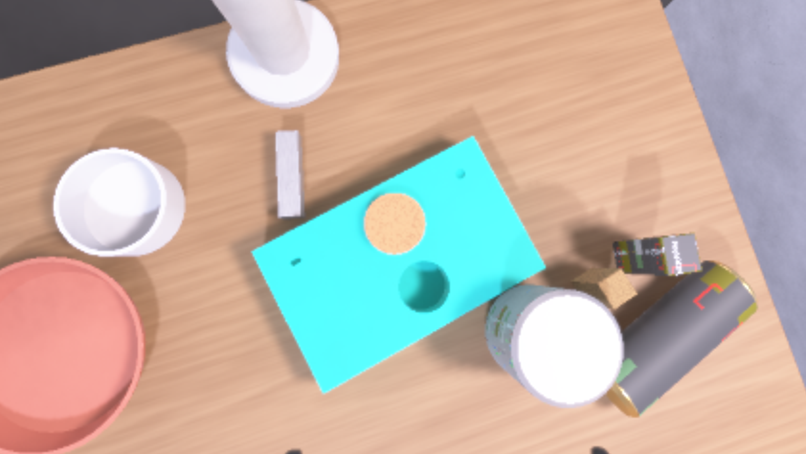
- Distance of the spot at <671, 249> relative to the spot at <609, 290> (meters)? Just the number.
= 0.05
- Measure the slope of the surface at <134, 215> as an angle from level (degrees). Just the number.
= 0
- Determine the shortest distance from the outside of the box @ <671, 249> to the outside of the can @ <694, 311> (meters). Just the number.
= 0.02
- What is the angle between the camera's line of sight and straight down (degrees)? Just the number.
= 4
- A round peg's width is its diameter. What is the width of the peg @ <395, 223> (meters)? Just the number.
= 0.05
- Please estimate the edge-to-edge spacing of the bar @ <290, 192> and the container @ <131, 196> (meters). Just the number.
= 0.08
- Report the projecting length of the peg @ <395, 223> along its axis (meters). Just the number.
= 0.01
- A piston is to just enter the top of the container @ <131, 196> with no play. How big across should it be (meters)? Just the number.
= 0.07
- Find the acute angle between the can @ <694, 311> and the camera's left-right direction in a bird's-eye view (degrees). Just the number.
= 38
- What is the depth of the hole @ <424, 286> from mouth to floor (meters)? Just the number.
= 0.04
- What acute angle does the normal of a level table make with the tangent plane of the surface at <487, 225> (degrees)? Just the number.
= 90
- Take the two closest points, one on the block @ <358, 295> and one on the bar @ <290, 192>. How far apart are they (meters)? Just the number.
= 0.01
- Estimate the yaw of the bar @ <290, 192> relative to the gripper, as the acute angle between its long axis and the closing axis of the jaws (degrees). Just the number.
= 86
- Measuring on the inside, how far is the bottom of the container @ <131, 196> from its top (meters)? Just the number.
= 0.04
